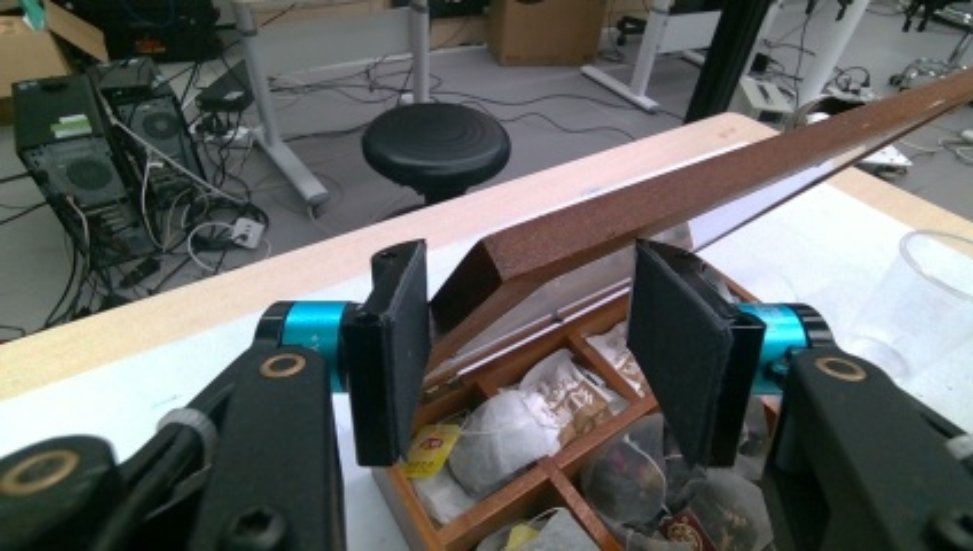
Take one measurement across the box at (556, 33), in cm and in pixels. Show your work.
True size ≈ 59.2 cm
Edge pixels: (487, 33), (600, 33)
Apparent size = 600 - 487 = 113 px
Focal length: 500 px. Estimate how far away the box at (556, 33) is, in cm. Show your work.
Distance from the camera = focal length * true size / apparent size = 500 * 59.2 / 113 = 261.9 cm
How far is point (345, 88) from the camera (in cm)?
225.8
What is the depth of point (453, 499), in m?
0.23
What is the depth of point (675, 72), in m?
2.70
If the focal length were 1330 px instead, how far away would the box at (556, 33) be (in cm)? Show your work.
Distance from the camera = focal length * true size / apparent size = 1330 * 59.2 / 113 = 696.8 cm
